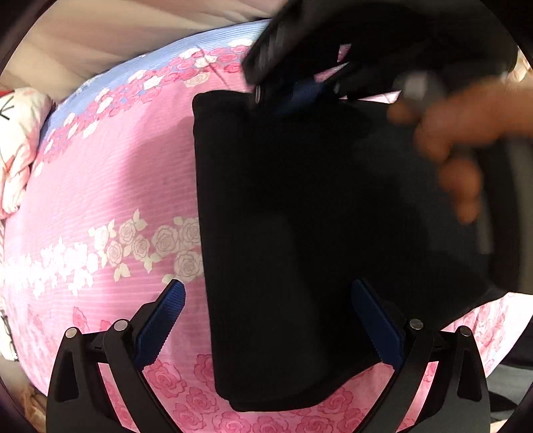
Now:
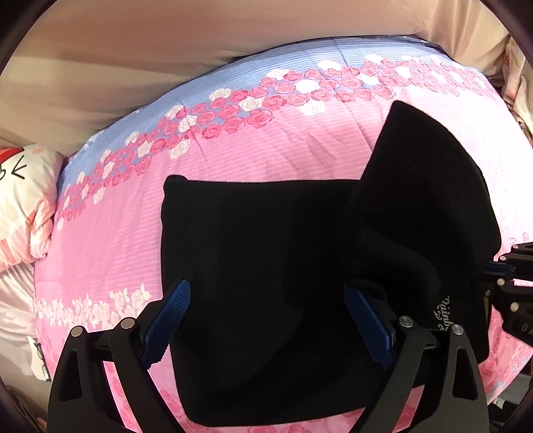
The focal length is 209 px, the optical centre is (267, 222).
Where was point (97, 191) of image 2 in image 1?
[88, 125]
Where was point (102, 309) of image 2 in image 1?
[77, 253]
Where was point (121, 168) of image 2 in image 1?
[122, 100]
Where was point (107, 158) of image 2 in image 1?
[104, 96]
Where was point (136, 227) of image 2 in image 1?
[136, 150]
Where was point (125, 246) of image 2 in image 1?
[119, 171]
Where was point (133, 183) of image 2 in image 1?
[137, 111]
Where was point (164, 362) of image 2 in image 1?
hidden
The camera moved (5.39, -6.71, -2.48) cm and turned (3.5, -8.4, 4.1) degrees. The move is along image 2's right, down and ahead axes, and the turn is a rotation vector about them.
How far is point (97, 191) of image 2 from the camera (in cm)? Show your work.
In image 1: (88, 125)
Lens distortion: too large to triangulate
Depth ≈ 30.5 cm
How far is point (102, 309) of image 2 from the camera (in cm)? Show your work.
In image 1: (77, 253)
Lens distortion: too large to triangulate
Depth ≈ 21.5 cm
